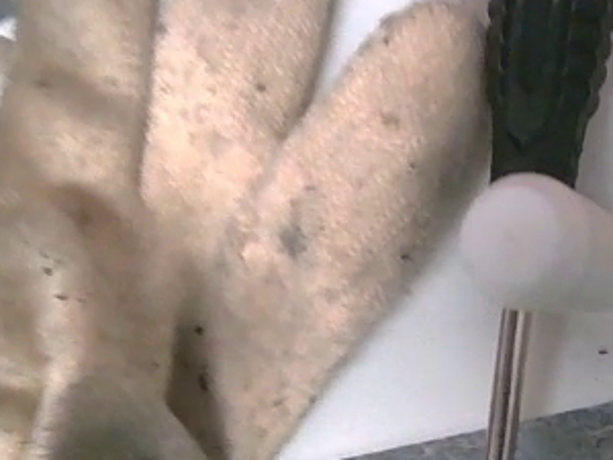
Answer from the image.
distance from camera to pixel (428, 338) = 0.142m
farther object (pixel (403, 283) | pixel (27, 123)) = pixel (27, 123)
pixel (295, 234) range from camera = 0.136m
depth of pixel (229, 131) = 0.154m
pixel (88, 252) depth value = 0.153m
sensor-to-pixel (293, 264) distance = 0.139m
